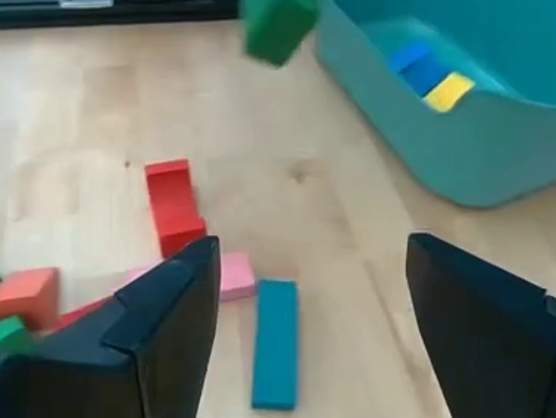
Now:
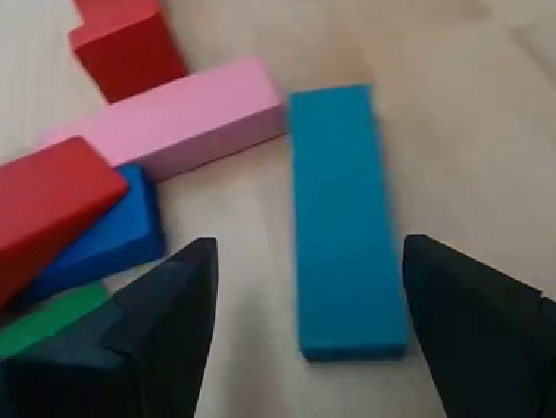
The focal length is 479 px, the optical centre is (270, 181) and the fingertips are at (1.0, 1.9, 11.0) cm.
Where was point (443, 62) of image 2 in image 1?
[331, 272]
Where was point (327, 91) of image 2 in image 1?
[278, 282]
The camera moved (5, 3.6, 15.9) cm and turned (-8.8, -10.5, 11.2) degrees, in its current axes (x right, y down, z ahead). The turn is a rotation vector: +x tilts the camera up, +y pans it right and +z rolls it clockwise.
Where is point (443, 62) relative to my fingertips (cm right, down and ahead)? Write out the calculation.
Match in image 1: (331, 272)
Lens distortion: small
Corrected for the turn = (331, 272) rotated by (8.8, 10.5, -11.2) degrees = (431, 177)
Shift in y = 177 - 62 = 115 px
Pixels from centre = 177 - 181 = -4 px
Depth = (focal length * move down - pixels from centre * move ahead) / shift = (479 * 3.6 - (-4) * 15.9) / 115 = (1724.4 - (-63.6)) / 115 = 1788 / 115 = 15.5 cm
Right of the camera = (x - centre x) * depth / focal length = (443 - 270) * 15.5 / 479 = 5.6 cm
Down from the camera = (y - centre y) * depth / focal length = (62 - 181) * 15.5 / 479 = -3.9 cm
From the fingertips = (right, down, depth) - fingertips = (5.6, -3.9, 15.5) - (1.0, 1.9, 11.0) = (4.6, -5.8, 4.5) cm
Would the fingertips close on that exact spot? no
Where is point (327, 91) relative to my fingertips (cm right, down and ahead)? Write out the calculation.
Match in image 1: (278, 282)
Lens distortion: small
Corrected for the turn = (278, 282) rotated by (8.8, 10.5, -11.2) degrees = (378, 197)
Shift in y = 197 - 91 = 106 px
Pixels from centre = 197 - 181 = 16 px
Depth = (focal length * move down - pixels from centre * move ahead) / shift = (479 * 3.6 - 16 * 15.9) / 106 = (1724.4 - 254.4) / 106 = 1470 / 106 = 13.9 cm
Right of the camera = (x - centre x) * depth / focal length = (327 - 270) * 13.9 / 479 = 1.7 cm
Down from the camera = (y - centre y) * depth / focal length = (91 - 181) * 13.9 / 479 = -2.6 cm
From the fingertips = (right, down, depth) - fingertips = (1.7, -2.6, 13.9) - (1.0, 1.9, 11.0) = (0.7, -4.5, 2.9) cm
Would the fingertips close on that exact spot? no
